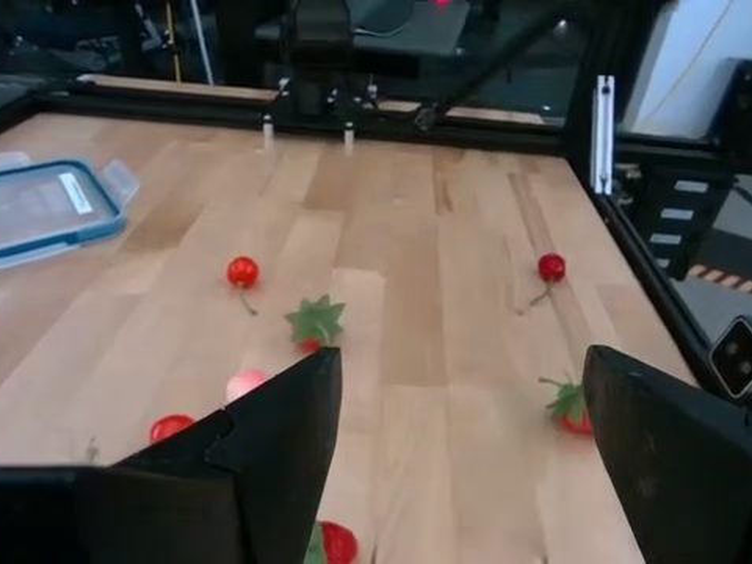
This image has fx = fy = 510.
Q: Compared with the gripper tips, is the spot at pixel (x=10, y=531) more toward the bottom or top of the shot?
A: bottom
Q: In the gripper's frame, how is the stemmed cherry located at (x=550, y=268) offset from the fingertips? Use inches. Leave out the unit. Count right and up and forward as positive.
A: [4.6, -3.3, 13.2]
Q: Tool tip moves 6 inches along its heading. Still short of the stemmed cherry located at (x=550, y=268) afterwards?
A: yes
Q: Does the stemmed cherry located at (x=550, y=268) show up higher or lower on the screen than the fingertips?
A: higher
